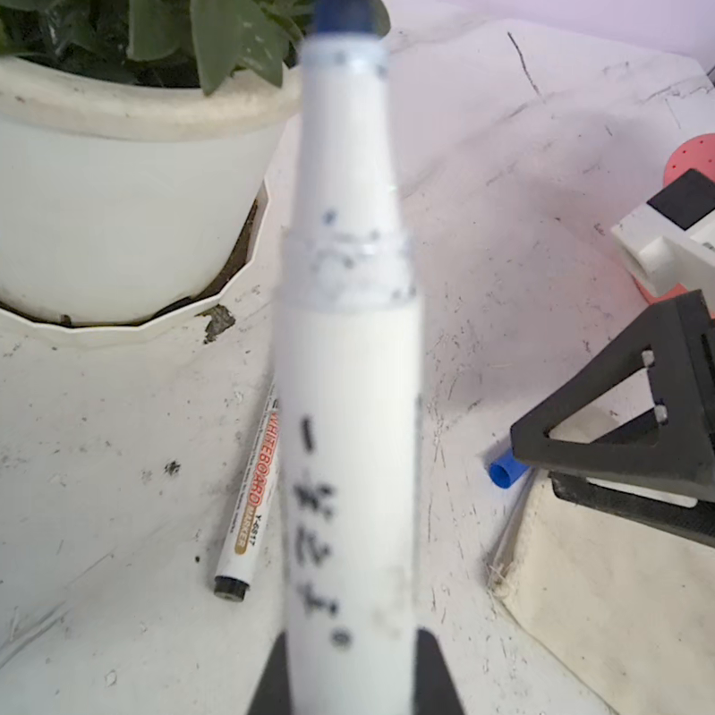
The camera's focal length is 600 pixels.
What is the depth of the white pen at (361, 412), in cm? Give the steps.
Physical size: about 1.2 cm
Opposite edges: (285, 412), (419, 412)
Size in the image = 419 - 285 = 134 px
Distance from the camera = focal length * physical size / size in the image = 600 * 1.2 / 134 = 5.4 cm
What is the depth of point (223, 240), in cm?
26.0
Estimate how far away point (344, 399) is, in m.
0.05
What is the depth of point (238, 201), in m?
0.24
